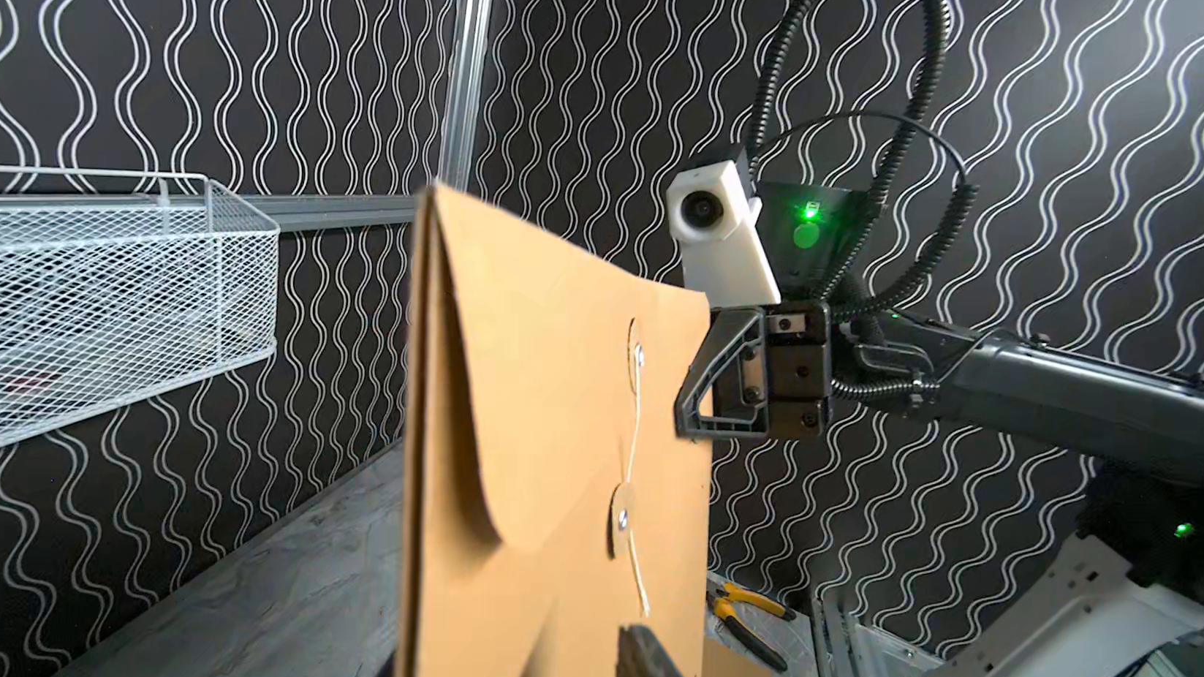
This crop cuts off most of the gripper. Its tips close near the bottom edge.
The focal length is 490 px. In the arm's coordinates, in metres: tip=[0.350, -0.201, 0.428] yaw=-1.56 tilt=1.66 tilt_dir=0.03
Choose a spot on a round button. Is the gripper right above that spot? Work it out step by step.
Round button: at (803, 229)
Where the gripper would land: (532, 655)
Offset right in the picture ≈ 0.124 m
Offset up in the picture ≈ 0.187 m
Picture right, in the arm's axes = (cos(yaw), sin(yaw)) = (cos(-1.56), sin(-1.56)) = (0.011, -1.000)
Picture up, in the arm's axes = (-sin(yaw), cos(yaw)) = (1.000, 0.011)
Move = offset right × picture right + offset up × picture up = 0.124 × (0.011, -1.000) + 0.187 × (1.000, 0.011) = (0.188, -0.122) m
Target = tip + move = (0.350, -0.201) + (0.188, -0.122) = (0.538, -0.323) m
Length of the move = √(0.188² + (-0.122)²) = 0.224 m
Lined up (within 0.02 m)? 0.224 ≥ 0.02, so no
